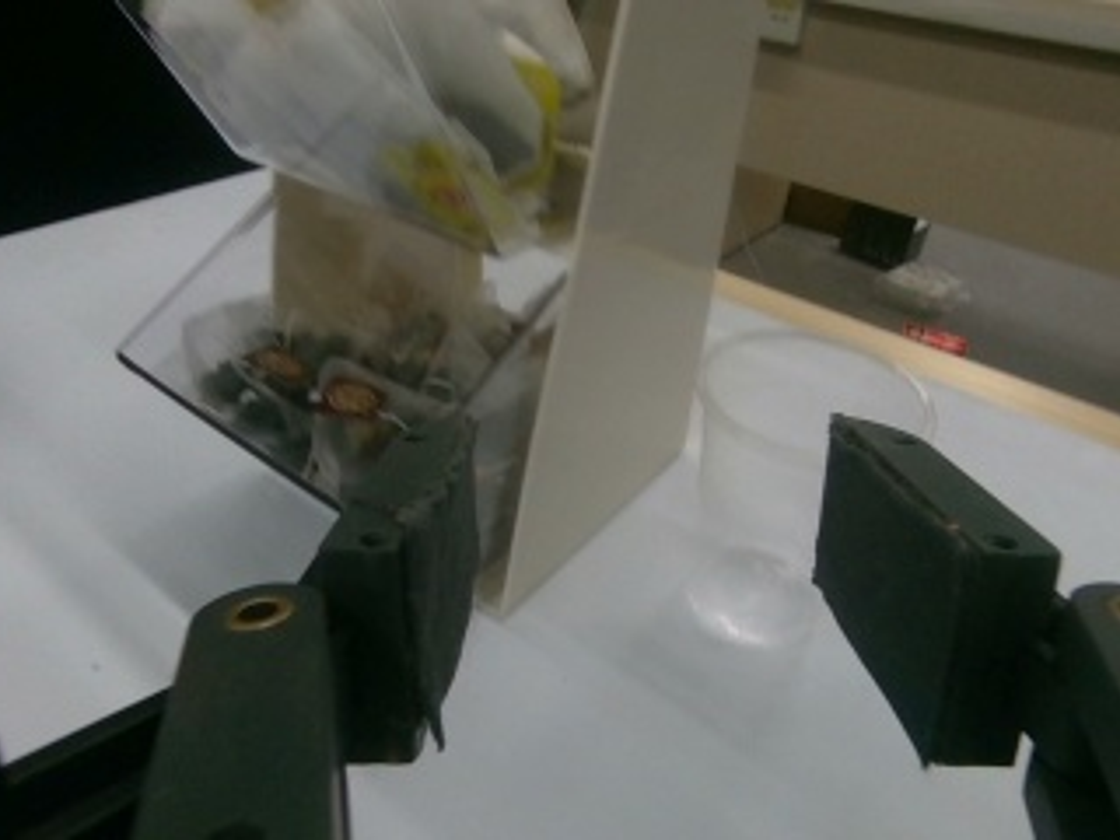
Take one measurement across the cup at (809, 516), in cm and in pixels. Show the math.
Actual span ≈ 10.2 cm
Edges: (802, 638), (820, 341)
Span in the image = √((820 − 802)² + (638 − 341)²) = 298 px
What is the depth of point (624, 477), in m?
0.30
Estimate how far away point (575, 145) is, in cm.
20.3
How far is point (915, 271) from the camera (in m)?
1.90
